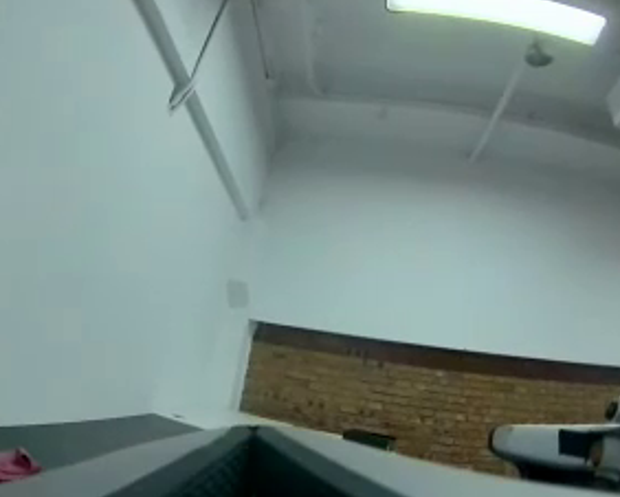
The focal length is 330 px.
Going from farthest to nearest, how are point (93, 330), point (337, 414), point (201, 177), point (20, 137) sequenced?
point (337, 414) > point (201, 177) > point (93, 330) > point (20, 137)

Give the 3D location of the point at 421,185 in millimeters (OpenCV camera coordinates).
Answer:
(850, -478, 2532)

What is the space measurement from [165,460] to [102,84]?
1.079 m

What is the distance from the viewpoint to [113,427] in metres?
0.872

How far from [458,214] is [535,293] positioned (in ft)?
2.555

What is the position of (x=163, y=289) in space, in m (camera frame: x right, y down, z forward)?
(-0.615, 0.170, 1.307)

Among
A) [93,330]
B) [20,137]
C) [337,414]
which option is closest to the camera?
[20,137]

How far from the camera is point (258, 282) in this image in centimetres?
227.8

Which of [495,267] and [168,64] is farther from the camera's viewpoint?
[495,267]

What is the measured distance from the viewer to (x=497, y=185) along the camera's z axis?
8.256ft

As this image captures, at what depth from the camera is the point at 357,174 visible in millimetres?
2594

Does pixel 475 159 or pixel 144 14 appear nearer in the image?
pixel 144 14

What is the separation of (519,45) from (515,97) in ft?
1.510

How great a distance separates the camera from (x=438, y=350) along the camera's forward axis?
219.5cm

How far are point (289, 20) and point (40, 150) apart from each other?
1.893 metres

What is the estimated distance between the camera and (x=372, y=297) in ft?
7.263

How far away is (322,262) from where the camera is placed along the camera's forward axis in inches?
91.20

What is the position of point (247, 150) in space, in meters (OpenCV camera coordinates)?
(-0.383, -0.624, 2.039)

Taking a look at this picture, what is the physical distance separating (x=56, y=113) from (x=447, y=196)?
2.470 metres

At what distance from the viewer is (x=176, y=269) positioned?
1412mm

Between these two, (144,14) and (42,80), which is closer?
(42,80)

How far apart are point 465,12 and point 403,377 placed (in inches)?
83.63

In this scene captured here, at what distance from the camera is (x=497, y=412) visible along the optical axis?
202.5cm
